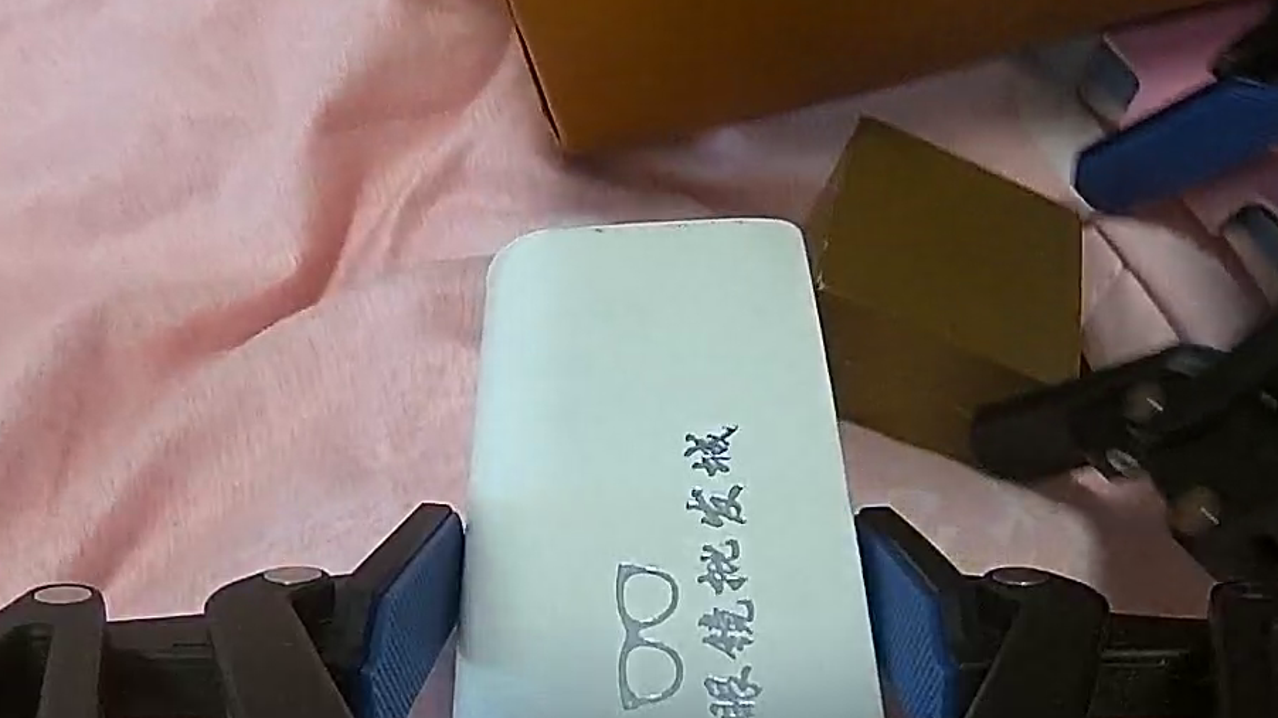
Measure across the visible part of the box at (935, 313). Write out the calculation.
Real size ≈ 5.7 cm
Edge pixels: (882, 432), (997, 176)
Size in pixels = √((997 − 882)² + (432 − 176)²) = 281 px
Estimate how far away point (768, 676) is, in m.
0.12
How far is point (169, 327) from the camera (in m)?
0.21
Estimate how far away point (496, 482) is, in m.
0.14
